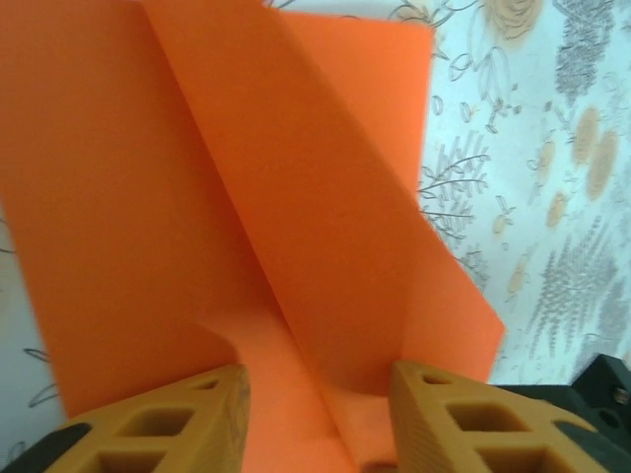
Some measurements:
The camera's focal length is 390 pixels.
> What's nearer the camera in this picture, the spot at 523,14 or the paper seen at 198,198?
The paper seen at 198,198
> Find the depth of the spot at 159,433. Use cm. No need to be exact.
Approximately 7 cm
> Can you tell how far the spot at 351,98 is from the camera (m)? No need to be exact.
Approximately 0.09 m
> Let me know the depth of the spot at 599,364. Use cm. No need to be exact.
Approximately 13 cm
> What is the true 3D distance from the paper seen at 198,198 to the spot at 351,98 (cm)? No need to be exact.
Approximately 4 cm
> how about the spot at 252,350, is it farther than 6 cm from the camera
Yes
